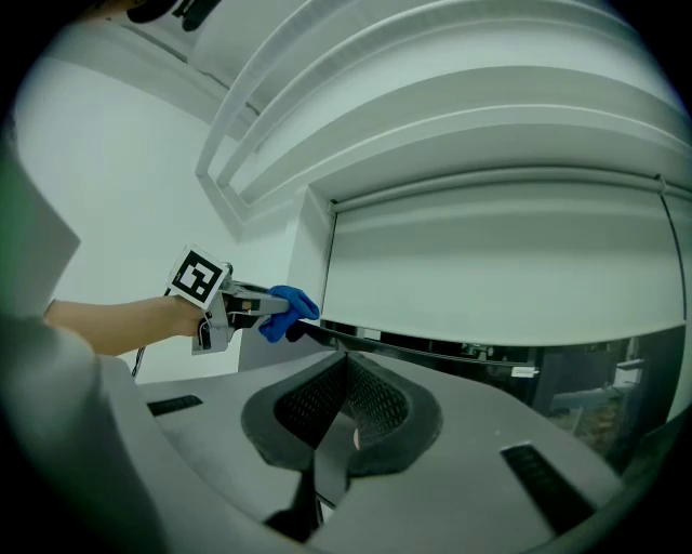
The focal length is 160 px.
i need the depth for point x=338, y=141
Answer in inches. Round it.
Roughly 27 in
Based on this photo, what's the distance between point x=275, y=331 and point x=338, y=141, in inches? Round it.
Roughly 34 in
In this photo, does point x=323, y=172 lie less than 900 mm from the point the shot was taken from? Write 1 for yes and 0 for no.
1
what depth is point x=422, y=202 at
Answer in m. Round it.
Roughly 0.62 m
